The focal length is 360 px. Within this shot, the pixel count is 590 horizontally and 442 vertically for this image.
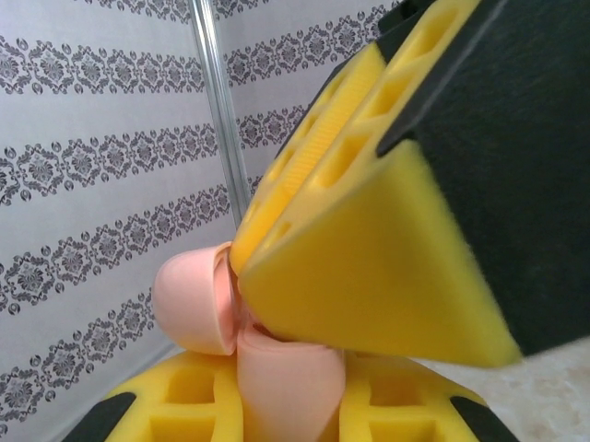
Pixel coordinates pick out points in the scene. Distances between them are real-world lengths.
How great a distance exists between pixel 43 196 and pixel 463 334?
0.573 metres

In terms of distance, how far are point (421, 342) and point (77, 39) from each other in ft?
2.162

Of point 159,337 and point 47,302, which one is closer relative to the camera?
point 47,302

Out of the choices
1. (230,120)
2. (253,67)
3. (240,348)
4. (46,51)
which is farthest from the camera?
(230,120)

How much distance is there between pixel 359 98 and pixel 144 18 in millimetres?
708

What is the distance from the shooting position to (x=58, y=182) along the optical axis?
0.507 meters

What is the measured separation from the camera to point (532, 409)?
388 mm

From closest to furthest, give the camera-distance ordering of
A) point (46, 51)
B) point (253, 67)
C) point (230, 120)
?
point (46, 51) → point (253, 67) → point (230, 120)

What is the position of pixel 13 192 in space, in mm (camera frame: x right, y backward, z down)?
(-352, -459, -40)

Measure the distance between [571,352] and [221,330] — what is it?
0.560 meters

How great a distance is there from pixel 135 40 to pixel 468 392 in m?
0.726

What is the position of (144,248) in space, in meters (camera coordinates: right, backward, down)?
(-0.253, -0.632, 0.042)

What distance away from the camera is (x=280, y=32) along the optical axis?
0.697 metres

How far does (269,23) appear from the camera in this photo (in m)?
0.701

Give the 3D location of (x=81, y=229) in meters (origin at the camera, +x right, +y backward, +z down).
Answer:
(-0.308, -0.535, 0.008)

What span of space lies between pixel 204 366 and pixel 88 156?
57.3 centimetres

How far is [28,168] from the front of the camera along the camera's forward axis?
0.474 meters

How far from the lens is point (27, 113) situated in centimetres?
47.5

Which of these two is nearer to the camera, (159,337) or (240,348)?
(240,348)

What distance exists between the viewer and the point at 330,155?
0.198 feet

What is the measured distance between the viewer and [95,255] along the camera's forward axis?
0.553m

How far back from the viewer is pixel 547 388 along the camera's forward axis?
1.351 feet
